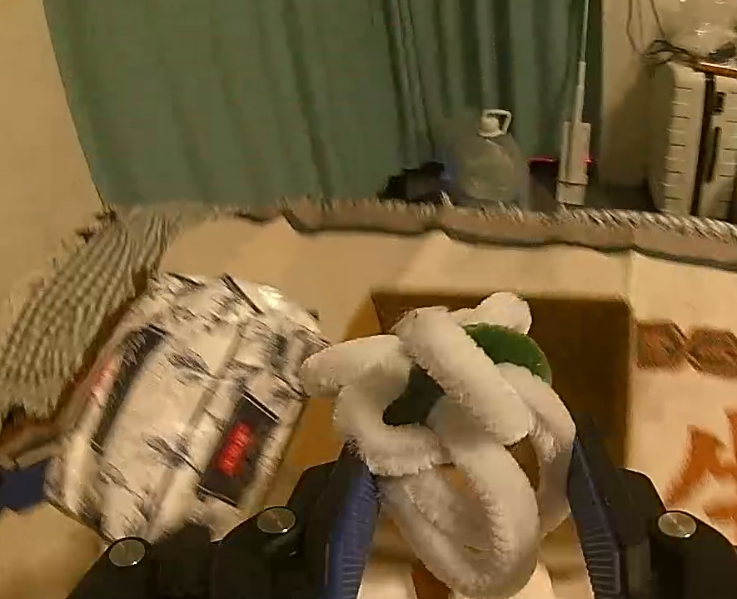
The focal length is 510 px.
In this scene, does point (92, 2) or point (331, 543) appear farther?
point (92, 2)

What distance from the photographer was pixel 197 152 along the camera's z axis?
1232mm

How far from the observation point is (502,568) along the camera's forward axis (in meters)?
0.099

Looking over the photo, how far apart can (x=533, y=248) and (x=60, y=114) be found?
84.5cm

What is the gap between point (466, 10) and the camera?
1890 millimetres

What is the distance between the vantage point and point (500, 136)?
163.4cm

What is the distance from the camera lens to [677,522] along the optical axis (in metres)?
0.068

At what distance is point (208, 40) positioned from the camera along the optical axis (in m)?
1.162

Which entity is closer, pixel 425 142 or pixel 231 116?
pixel 231 116

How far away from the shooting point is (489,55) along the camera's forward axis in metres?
1.976

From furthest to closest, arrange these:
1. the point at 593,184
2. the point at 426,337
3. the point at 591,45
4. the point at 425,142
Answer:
the point at 425,142 → the point at 593,184 → the point at 591,45 → the point at 426,337

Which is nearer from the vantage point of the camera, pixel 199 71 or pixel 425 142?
pixel 199 71

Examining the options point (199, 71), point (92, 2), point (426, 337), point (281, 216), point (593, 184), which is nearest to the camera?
point (426, 337)

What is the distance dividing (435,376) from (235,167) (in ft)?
4.514

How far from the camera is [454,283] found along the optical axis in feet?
1.854

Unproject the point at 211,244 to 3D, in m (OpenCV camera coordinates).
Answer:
(-0.223, -0.075, 0.700)

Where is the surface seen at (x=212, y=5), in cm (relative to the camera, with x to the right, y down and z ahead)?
(-44.2, -74.4, 113.9)

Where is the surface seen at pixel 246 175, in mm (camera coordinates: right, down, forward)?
(-358, -348, 1421)

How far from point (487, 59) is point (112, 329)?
6.223 ft

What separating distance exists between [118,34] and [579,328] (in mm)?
1072

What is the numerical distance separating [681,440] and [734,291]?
215mm

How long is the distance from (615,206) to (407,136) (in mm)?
989

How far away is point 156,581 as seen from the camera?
2.76 inches
